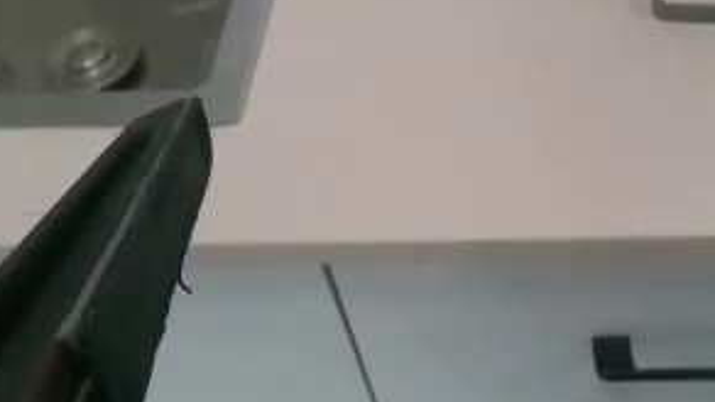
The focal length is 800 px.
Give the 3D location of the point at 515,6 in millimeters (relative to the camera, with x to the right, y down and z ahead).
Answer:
(82, -103, 407)

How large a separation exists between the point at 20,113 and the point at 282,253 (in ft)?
0.539

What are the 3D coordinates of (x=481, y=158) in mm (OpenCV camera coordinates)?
(56, -20, 355)

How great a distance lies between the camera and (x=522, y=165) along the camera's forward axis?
0.349 metres

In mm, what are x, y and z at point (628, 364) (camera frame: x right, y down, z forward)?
(149, 90, 430)

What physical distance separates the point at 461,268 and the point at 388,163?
58 millimetres

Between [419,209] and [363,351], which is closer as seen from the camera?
[419,209]

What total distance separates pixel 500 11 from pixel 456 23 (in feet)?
0.080

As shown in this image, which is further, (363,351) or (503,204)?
(363,351)

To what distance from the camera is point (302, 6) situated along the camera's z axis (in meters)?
0.430

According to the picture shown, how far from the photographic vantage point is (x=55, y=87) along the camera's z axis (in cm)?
66.3

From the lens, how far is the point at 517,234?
330 millimetres

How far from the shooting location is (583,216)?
330 millimetres

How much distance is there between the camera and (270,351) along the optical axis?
45.3cm

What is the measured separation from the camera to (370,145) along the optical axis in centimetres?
36.9

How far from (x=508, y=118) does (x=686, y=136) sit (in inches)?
3.23

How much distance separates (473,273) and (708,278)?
11.1 cm

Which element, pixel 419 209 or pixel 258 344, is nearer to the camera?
pixel 419 209

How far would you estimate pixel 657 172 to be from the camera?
0.336 meters

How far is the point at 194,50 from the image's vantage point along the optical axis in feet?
2.265

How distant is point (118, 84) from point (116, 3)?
0.346ft
